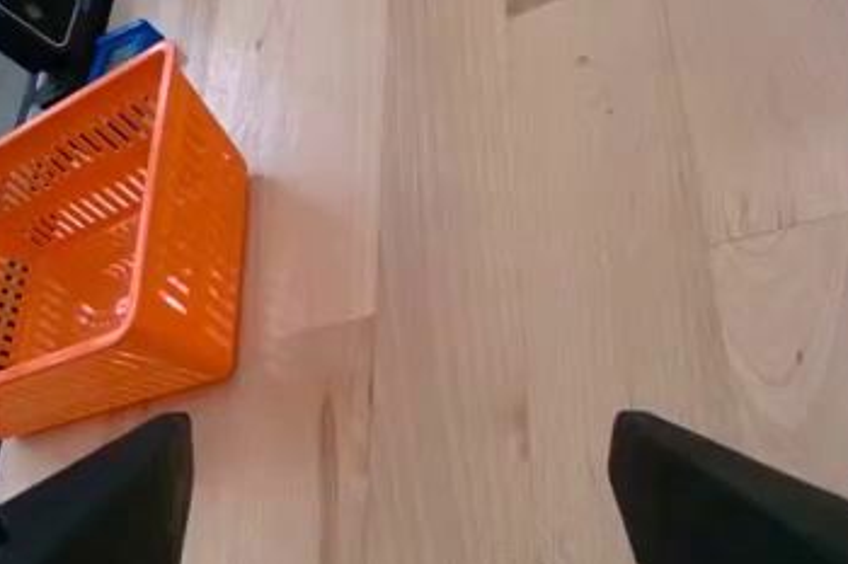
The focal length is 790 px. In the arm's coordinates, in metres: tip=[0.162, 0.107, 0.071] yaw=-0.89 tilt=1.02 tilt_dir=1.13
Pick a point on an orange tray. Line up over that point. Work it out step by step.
Orange tray: at (59, 318)
Going straight down, the gripper lands at: (607, 550)
Offset right in the image ~ -0.213 m
Offset up in the image ~ 0.123 m
Image right, in the arm's axes = (cos(yaw), sin(yaw)) = (cos(-0.89), sin(-0.89)) = (0.629, -0.777)
Image up, in the arm's axes = (-sin(yaw), cos(yaw)) = (0.777, 0.629)
Move = offset right * image right + offset up * image up = -0.213 * (0.629, -0.777) + 0.123 * (0.777, 0.629) = (-0.038, 0.243) m
Target = tip + move = (0.162, 0.107) + (-0.038, 0.243) = (0.124, 0.350) m
Length of the move = sqrt((-0.038)**2 + 0.243**2) = 0.246 m
Already lined up (within 0.02 m)? 0.246 >= 0.02, so no
